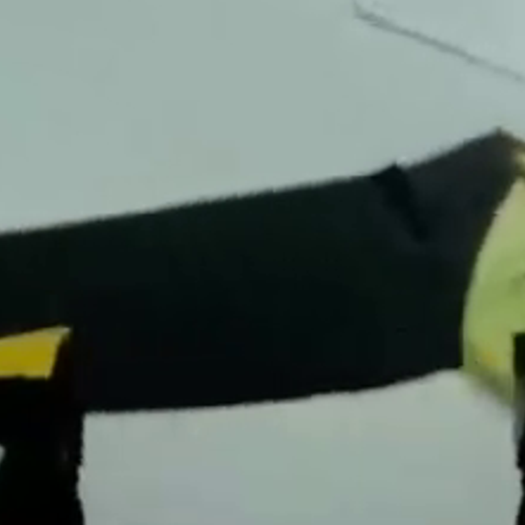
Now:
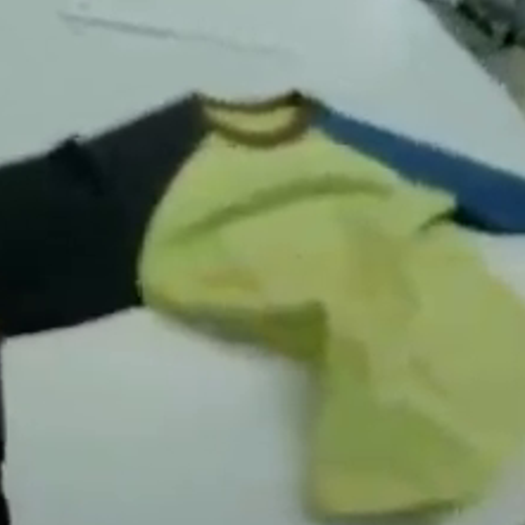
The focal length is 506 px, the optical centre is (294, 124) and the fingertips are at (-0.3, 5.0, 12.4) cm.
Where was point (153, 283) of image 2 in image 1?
[473, 346]
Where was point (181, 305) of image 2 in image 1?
[497, 374]
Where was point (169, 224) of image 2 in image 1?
[487, 280]
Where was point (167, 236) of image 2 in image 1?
[485, 293]
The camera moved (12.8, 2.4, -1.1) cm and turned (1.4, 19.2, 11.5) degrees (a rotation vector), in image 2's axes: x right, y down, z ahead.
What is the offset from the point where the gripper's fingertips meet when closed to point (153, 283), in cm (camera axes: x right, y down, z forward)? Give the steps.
In image 1: (473, 346)
Lens distortion: too large to triangulate
Depth: about 30.2 cm
Right of the camera: about -9.0 cm
Down from the camera: about 10.1 cm
Offset = (right, down, depth) - fingertips = (-9.0, 10.1, 30.2) - (-0.3, 5.0, 12.4) = (-8.7, 5.1, 17.8) cm
Between the fingers? no
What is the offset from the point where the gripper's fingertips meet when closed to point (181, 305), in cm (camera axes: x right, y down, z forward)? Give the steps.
In image 1: (497, 374)
Lens distortion: too large to triangulate
Depth: about 29.9 cm
Right of the camera: about -7.1 cm
Down from the camera: about 11.4 cm
Offset = (right, down, depth) - fingertips = (-7.1, 11.4, 29.9) - (-0.3, 5.0, 12.4) = (-6.8, 6.4, 17.5) cm
Between the fingers? no
